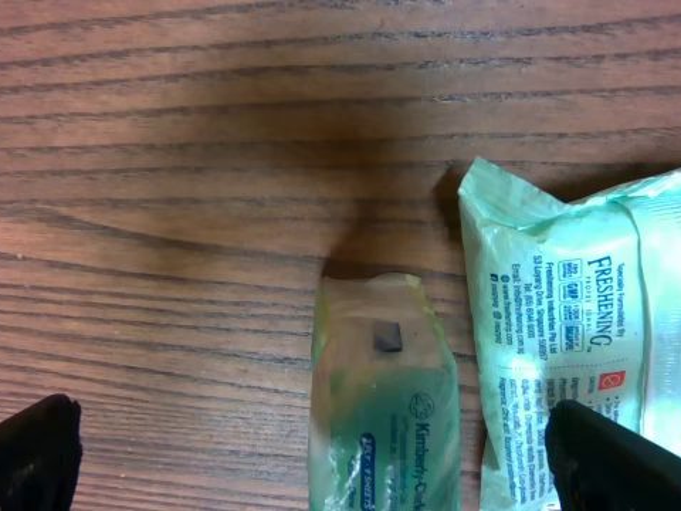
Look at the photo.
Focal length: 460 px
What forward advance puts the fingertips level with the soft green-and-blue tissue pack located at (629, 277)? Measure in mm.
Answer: 6
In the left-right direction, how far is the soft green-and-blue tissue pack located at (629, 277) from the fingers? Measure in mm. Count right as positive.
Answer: +58
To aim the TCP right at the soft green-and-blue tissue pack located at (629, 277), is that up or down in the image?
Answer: up
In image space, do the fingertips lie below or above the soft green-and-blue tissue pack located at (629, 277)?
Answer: below
